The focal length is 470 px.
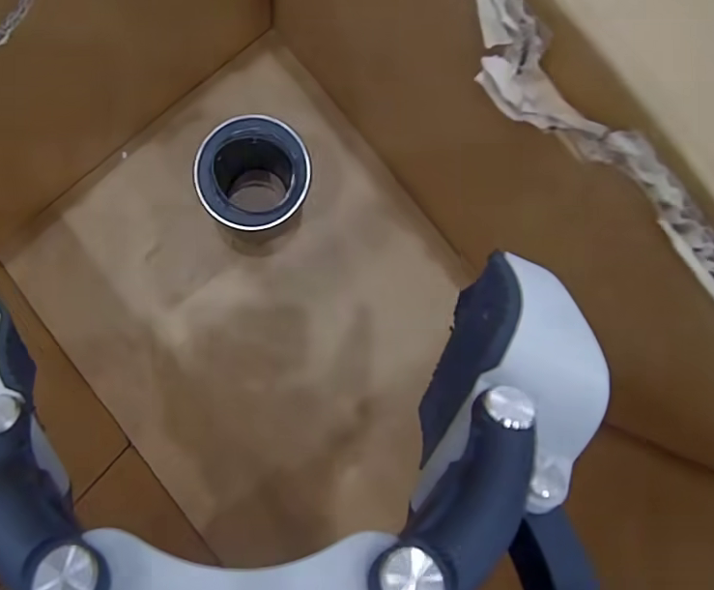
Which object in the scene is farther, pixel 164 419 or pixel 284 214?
pixel 164 419

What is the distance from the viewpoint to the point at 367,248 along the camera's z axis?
0.878ft

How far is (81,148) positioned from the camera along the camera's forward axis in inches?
8.40

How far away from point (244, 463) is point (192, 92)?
0.218 m

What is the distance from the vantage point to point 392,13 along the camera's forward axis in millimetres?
157

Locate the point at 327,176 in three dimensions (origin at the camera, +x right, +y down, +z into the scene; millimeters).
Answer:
(-19, -68, 263)

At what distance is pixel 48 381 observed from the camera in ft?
0.704

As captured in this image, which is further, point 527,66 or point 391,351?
point 391,351

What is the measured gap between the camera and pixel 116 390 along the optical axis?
24.9 cm

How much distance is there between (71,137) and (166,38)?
0.223 feet

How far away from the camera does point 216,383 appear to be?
0.846ft

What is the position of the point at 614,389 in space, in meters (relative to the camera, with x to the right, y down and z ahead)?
(0.114, 0.042, 0.233)

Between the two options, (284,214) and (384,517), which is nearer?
(284,214)

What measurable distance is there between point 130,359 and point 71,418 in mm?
46

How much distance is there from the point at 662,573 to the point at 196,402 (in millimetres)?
218

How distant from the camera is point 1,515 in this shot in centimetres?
6.1

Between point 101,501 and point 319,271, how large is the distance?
0.525ft

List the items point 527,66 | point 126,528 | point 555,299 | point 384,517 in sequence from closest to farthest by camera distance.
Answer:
point 555,299, point 527,66, point 126,528, point 384,517

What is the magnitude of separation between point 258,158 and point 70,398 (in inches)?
6.35

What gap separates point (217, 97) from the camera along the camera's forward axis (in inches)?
9.90

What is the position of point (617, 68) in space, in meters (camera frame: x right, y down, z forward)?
(0.063, -0.055, 0.118)

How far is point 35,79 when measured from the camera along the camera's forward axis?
14.8 centimetres

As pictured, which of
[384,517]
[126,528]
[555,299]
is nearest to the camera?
[555,299]
